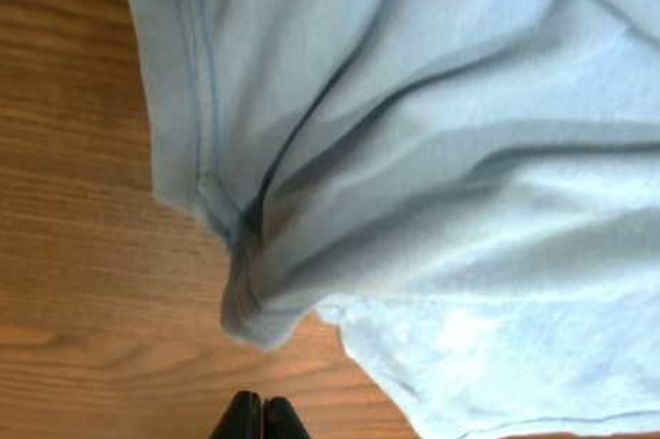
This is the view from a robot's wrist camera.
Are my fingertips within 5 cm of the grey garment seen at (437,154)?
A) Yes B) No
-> B)
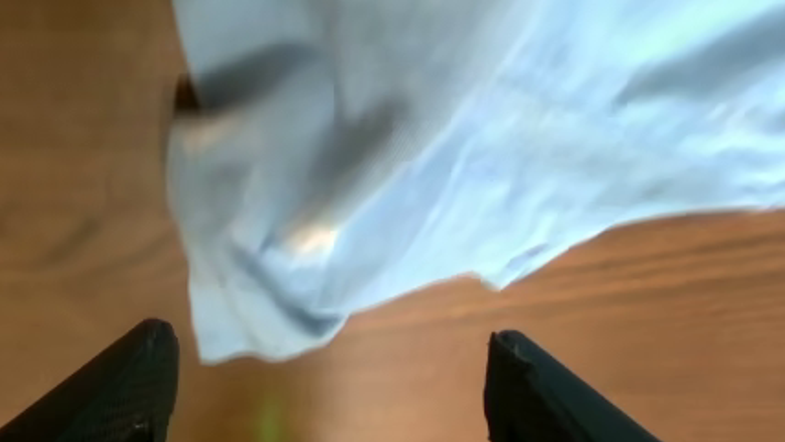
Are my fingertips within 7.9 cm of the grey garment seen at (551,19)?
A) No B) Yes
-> A)
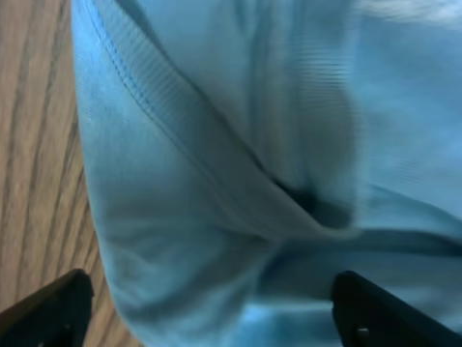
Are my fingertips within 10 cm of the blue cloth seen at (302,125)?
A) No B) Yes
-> B)
